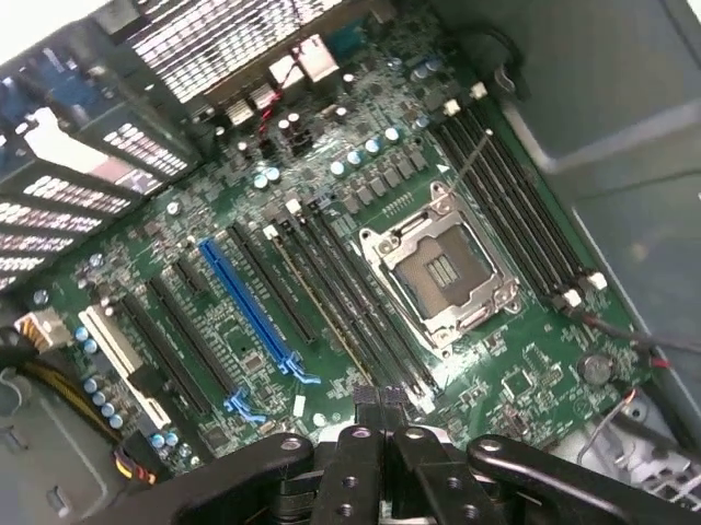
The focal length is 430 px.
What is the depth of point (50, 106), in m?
0.162
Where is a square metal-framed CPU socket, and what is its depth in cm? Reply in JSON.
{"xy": [446, 278], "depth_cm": 28.4}
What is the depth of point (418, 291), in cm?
28.0
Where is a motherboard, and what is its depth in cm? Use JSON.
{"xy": [376, 237], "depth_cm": 27.8}
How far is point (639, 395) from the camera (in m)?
0.309
